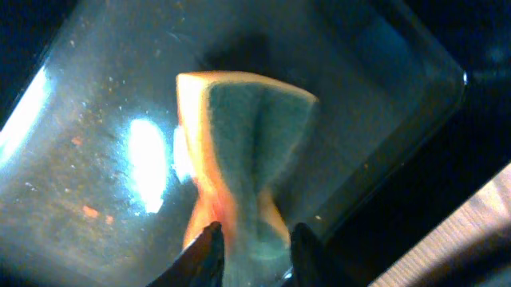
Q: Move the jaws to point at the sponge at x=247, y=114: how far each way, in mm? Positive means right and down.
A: (-3, -36)
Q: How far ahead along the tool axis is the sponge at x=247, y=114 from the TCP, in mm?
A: 32
